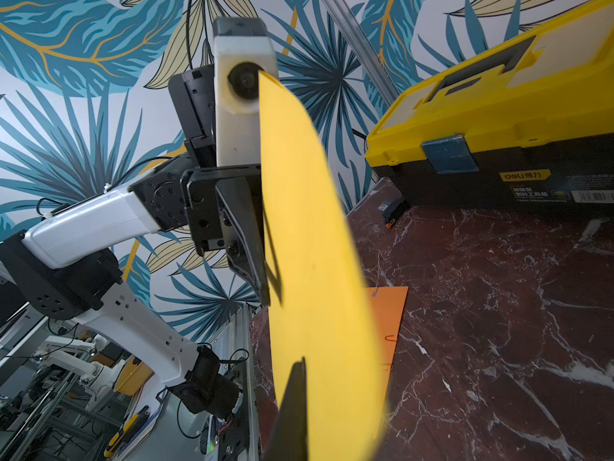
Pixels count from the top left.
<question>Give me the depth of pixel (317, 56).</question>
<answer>68.6 cm</answer>
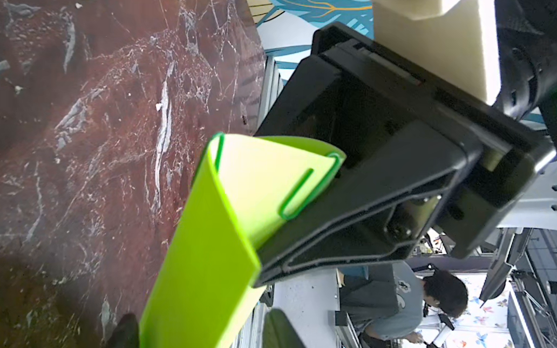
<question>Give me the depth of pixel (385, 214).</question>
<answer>16.2 cm</answer>
